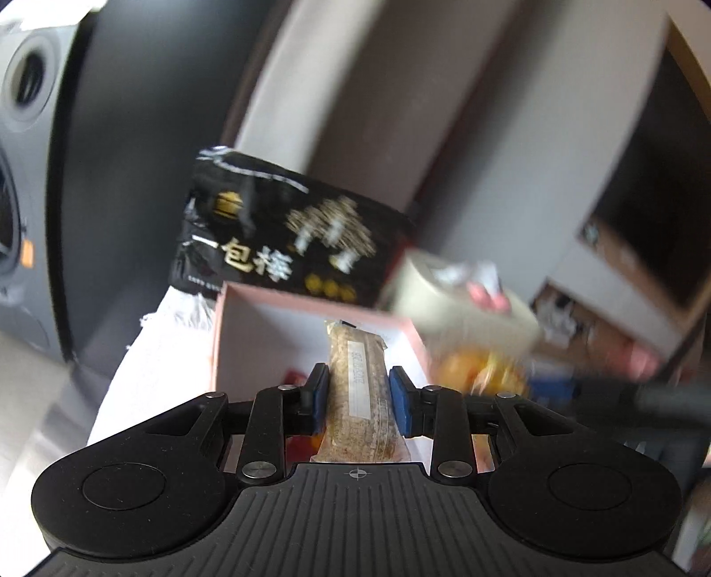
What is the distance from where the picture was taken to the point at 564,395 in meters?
0.178

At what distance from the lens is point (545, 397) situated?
186 mm

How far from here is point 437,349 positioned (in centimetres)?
40.4

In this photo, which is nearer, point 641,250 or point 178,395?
point 178,395

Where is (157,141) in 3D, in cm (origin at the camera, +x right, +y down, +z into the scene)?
(-28.9, -22.0, 38.4)

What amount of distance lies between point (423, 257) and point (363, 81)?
44.7 centimetres

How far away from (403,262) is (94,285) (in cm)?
60.1

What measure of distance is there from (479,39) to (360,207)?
64.5 cm

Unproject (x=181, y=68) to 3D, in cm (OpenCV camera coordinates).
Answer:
(-23.7, -30.3, 32.6)

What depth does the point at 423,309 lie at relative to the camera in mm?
382

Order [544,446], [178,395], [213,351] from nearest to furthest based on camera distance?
[544,446], [213,351], [178,395]

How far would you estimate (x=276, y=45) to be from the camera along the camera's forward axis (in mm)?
304

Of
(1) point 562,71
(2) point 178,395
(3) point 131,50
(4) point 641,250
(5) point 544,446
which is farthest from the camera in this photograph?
(4) point 641,250

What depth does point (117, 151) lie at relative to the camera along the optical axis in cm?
39.1

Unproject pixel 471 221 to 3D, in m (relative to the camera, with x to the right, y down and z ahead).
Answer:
(0.355, -0.220, 0.974)

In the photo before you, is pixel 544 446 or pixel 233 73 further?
pixel 233 73

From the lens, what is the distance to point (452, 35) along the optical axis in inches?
22.54

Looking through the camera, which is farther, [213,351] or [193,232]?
[193,232]

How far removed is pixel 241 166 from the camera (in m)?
0.291

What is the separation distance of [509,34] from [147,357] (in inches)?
54.17

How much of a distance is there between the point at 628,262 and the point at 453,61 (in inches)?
54.25

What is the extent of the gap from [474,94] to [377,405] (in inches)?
49.09

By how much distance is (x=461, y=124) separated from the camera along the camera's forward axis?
1045mm
